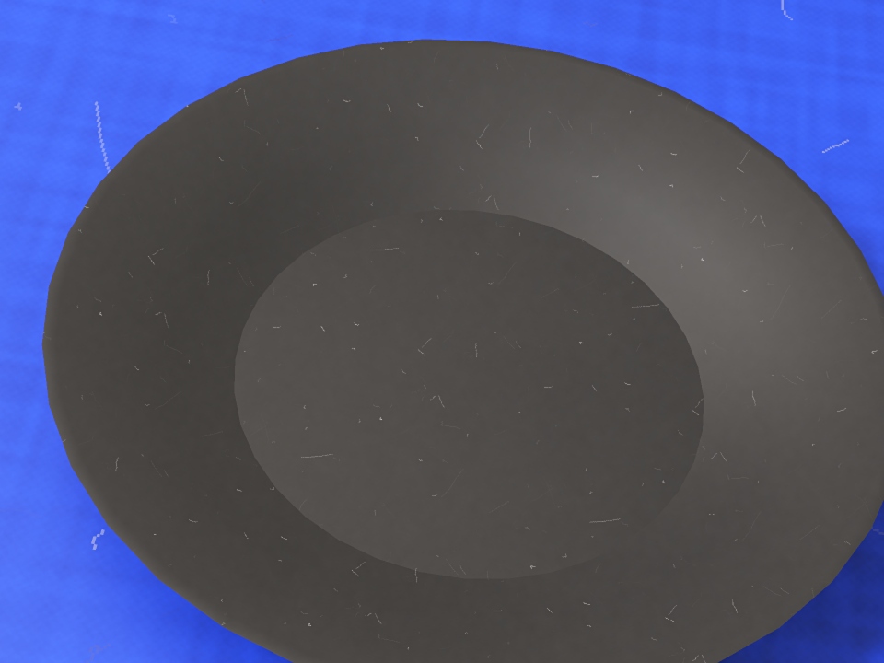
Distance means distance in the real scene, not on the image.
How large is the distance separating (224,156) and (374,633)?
14.1 cm

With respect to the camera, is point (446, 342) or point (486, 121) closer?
point (446, 342)

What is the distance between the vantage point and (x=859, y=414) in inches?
16.46

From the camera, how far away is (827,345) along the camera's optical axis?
43.5 cm

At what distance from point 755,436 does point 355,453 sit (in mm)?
93

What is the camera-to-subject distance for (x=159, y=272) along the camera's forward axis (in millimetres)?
437

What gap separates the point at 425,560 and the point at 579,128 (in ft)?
0.440

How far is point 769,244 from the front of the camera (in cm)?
45.6

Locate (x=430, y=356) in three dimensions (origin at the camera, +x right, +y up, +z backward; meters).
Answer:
(-0.003, -0.006, -0.440)

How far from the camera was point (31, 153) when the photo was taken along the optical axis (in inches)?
18.84

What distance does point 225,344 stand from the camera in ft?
1.429

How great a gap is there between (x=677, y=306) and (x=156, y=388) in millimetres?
131

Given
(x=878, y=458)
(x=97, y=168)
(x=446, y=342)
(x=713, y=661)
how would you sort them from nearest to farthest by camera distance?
(x=713, y=661), (x=878, y=458), (x=446, y=342), (x=97, y=168)

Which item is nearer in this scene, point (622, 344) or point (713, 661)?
point (713, 661)

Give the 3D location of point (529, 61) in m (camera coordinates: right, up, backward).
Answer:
(0.023, 0.071, -0.483)

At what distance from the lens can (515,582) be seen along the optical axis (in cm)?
40.0

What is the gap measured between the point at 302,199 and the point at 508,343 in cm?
6.6

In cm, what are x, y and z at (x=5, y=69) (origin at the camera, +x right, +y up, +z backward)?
(-11.9, 7.1, -49.8)

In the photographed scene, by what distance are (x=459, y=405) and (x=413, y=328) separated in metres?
0.026

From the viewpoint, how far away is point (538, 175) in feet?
1.564

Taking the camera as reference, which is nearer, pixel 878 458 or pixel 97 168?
pixel 878 458

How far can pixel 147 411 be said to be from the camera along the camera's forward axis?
1.346 feet

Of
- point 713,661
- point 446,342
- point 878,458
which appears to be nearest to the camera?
point 713,661
